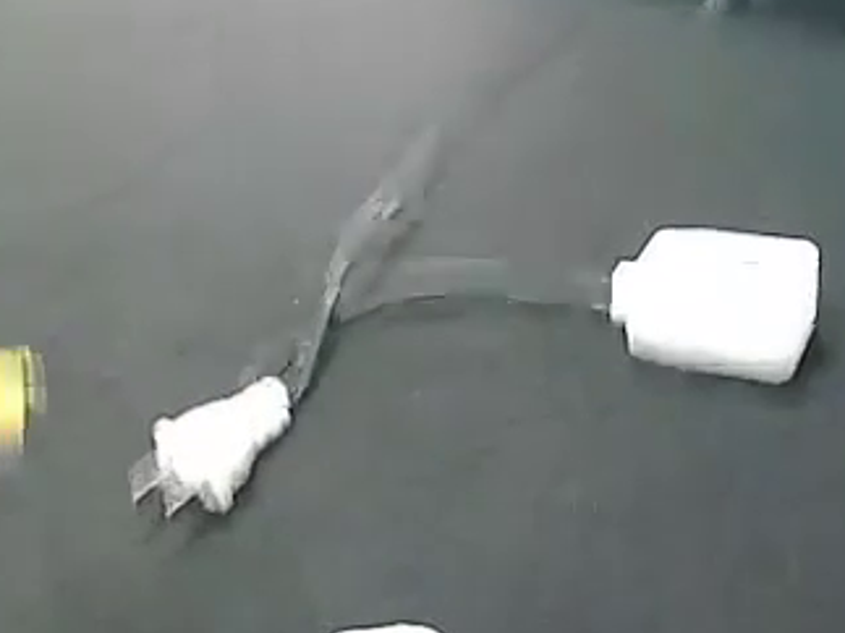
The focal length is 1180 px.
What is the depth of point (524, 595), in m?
0.271
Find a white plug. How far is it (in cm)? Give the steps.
Position in the image: (712, 302)
Edges: (613, 291), (816, 314)
Size in the image = sqrt((816 - 613)^2 + (314 - 291)^2) = 204 px
Physical size: about 5.4 cm
Distance = focal length * physical size / size in the image = 1180 * 5.4 / 204 = 31.2 cm
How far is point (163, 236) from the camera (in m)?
0.388
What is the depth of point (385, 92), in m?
0.430
